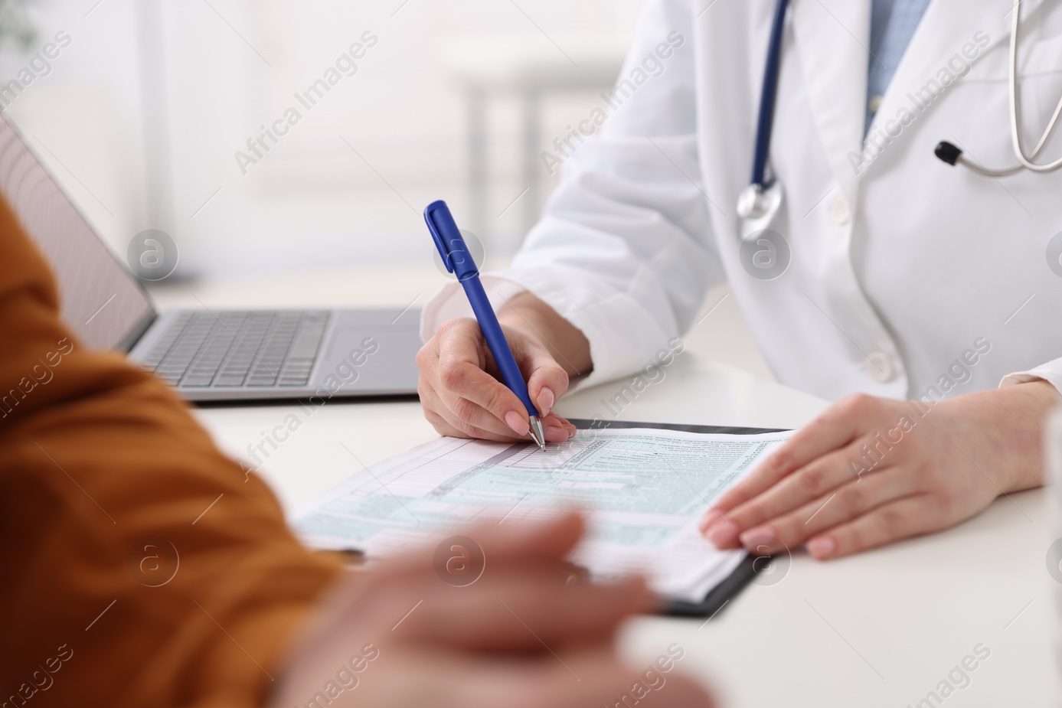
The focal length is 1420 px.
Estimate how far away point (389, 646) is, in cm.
41.5
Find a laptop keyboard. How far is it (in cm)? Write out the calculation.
Pixel: (238, 348)
Endpoints: (140, 363), (321, 340)
Size in pixels = √((321 − 140)² + (363 − 340)²) = 182 px
Physical size ≈ 12.9 cm
Distance from the camera = focal length × physical size ÷ size in pixels = 1420 × 12.9 ÷ 182 = 100.6 cm
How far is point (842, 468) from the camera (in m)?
0.694
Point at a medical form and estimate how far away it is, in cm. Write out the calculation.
Pixel: (544, 484)
Endpoints: (298, 513), (787, 436)
Size in pixels = √((787 − 298)² + (513 − 436)²) = 495 px
Physical size ≈ 25.1 cm
Distance from the camera = focal length × physical size ÷ size in pixels = 1420 × 25.1 ÷ 495 = 72.0 cm
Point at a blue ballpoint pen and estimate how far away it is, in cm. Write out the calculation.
Pixel: (479, 306)
Endpoints: (432, 203), (543, 448)
Size in pixels = √((543 − 432)² + (448 − 203)²) = 269 px
Physical size ≈ 15.9 cm
Distance from the camera = focal length × physical size ÷ size in pixels = 1420 × 15.9 ÷ 269 = 83.9 cm
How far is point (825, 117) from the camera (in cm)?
102.4
